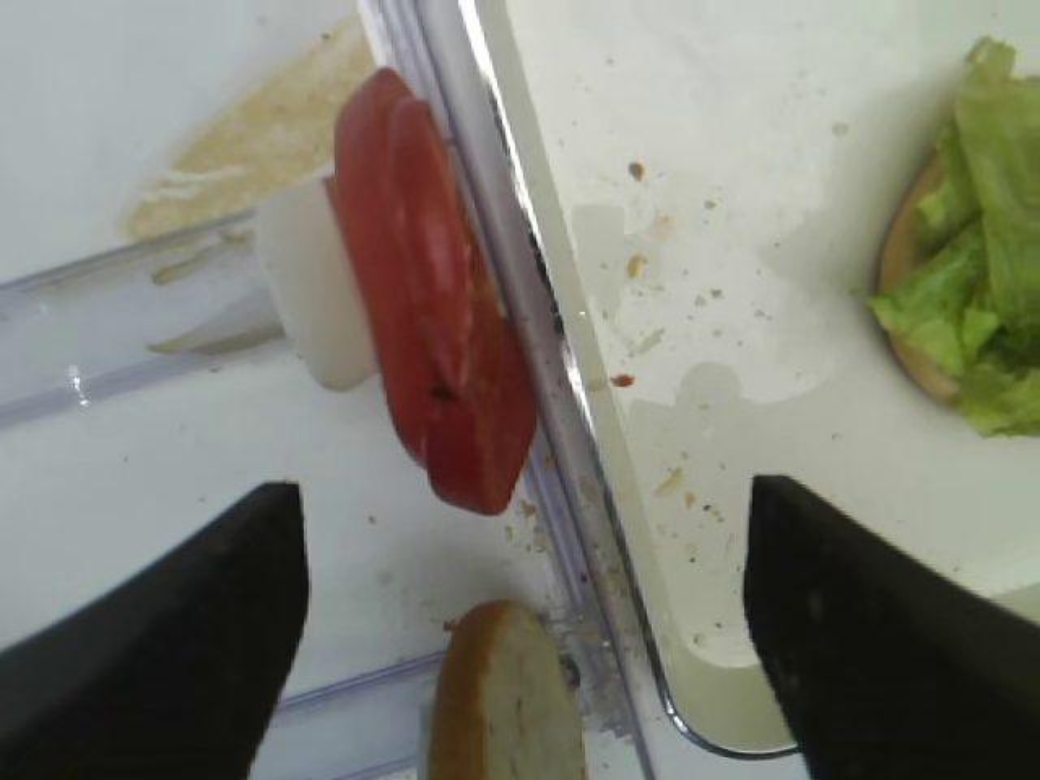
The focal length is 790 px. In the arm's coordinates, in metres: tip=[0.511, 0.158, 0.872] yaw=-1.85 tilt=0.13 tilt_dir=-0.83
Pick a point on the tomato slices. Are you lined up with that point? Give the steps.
Tomato slices: pixel (436, 376)
Going straight down, the gripper lands at: (509, 427)
Offset right in the picture: about -0.014 m
Offset up in the picture: about 0.016 m
Picture right, in the arm's axes = (cos(yaw), sin(yaw)) = (cos(-1.85), sin(-1.85)) = (-0.276, -0.961)
Picture up, in the arm's axes = (-sin(yaw), cos(yaw)) = (0.961, -0.276)
Move = offset right * picture right + offset up * picture up = -0.014 * (-0.276, -0.961) + 0.016 * (0.961, -0.276) = (0.019, 0.009) m
Target = tip + move = (0.511, 0.158) + (0.019, 0.009) = (0.530, 0.167) m
Distance to move = sqrt(0.019^2 + 0.009^2) = 0.021 m
Lined up (within 0.02 m)? 0.021 >= 0.02, so no
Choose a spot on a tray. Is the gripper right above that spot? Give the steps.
Tray: pixel (563, 382)
Going straight down, the gripper lands at: (509, 427)
Offset right in the picture: about 0.018 m
Offset up in the picture: about -0.004 m
Picture right, in the arm's axes = (cos(yaw), sin(yaw)) = (cos(-1.85), sin(-1.85)) = (-0.276, -0.961)
Picture up, in the arm's axes = (-sin(yaw), cos(yaw)) = (0.961, -0.276)
Move = offset right * picture right + offset up * picture up = 0.018 * (-0.276, -0.961) + (-0.004) * (0.961, -0.276) = (-0.009, -0.016) m
Target = tip + move = (0.511, 0.158) + (-0.009, -0.016) = (0.502, 0.142) m
Distance to move = sqrt((-0.009)^2 + (-0.016)^2) = 0.018 m
Lined up (within 0.02 m)? 0.018 < 0.02, so yes
